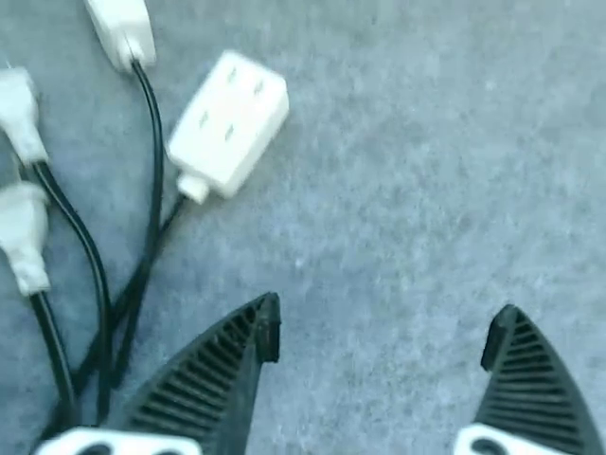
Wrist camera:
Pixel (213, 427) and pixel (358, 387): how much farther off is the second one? Approximately 7.2 cm.
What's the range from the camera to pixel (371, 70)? Approximately 19.0 cm.
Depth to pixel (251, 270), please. Approximately 16.4 cm.
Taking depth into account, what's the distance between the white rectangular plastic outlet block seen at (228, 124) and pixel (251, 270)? Approximately 5.6 cm.
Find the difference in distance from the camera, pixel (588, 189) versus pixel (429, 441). Approximately 2.7 cm.
